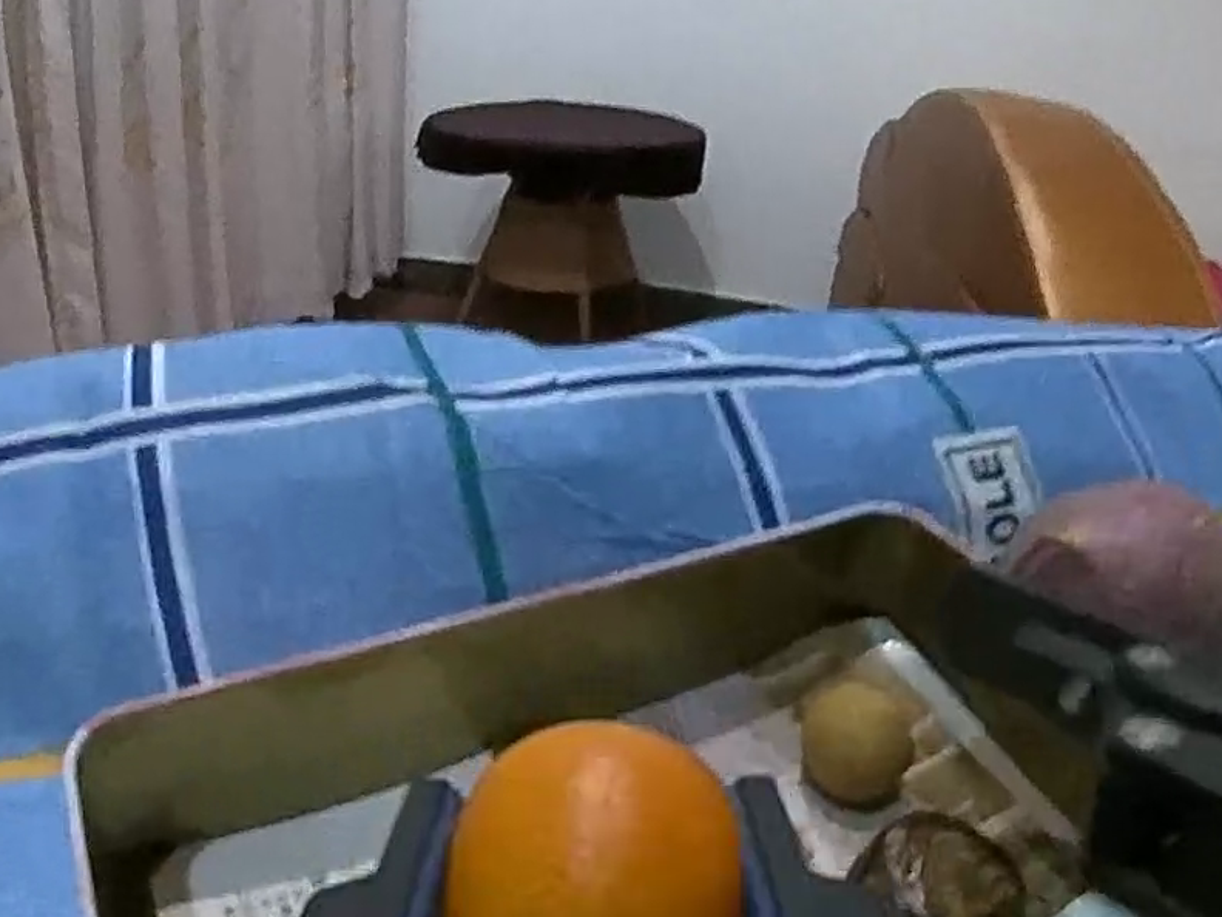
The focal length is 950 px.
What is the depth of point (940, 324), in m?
0.299
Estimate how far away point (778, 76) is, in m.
2.071
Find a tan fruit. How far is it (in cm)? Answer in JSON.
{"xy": [857, 738], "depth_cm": 20.1}
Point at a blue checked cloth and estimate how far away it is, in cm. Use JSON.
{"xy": [310, 517], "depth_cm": 21.7}
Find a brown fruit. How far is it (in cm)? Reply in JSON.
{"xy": [938, 893], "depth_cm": 16.0}
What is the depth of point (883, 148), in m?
1.694
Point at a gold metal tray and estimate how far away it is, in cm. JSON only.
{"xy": [465, 695], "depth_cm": 19.4}
